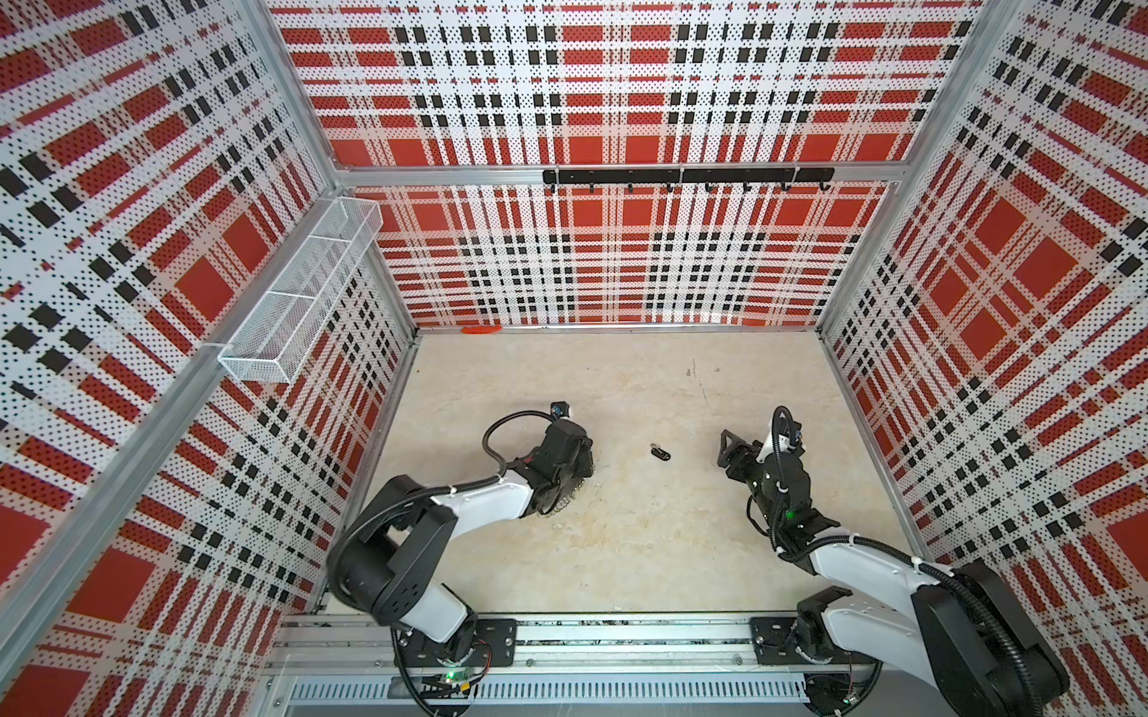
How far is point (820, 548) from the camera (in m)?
0.605
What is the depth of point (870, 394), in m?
1.087
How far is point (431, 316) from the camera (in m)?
1.267
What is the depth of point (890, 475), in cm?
100.4
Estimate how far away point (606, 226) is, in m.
1.051
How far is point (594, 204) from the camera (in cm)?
100.1
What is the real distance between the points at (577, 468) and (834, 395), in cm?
68.7
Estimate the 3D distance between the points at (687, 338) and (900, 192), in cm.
57.4
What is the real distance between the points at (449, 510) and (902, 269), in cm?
103.8
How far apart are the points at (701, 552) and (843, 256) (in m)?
0.808
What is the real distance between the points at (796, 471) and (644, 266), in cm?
67.6
